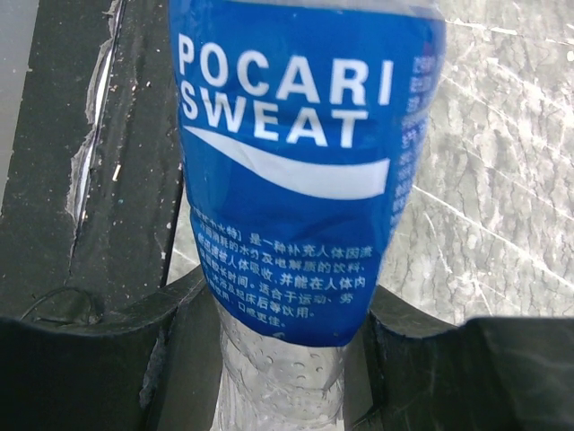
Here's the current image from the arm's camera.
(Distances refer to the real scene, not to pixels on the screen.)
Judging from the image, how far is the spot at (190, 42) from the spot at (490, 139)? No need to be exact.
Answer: The distance is about 25 cm.
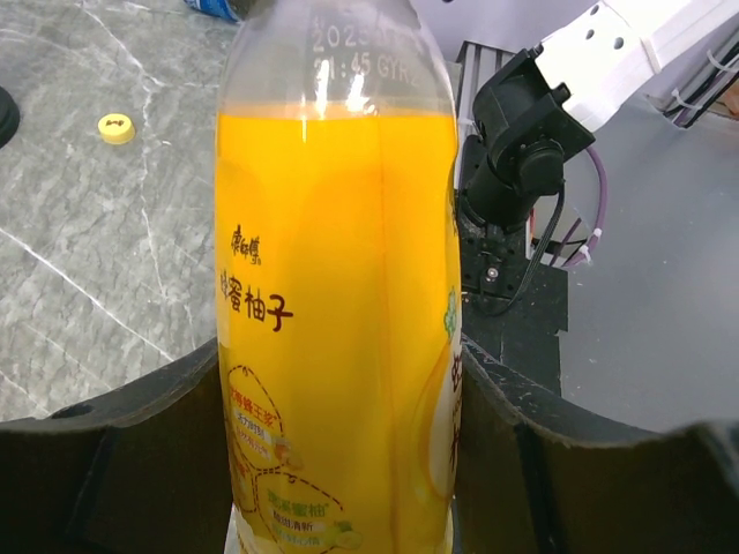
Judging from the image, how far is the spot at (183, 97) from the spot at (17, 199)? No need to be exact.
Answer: The distance is about 19 cm.
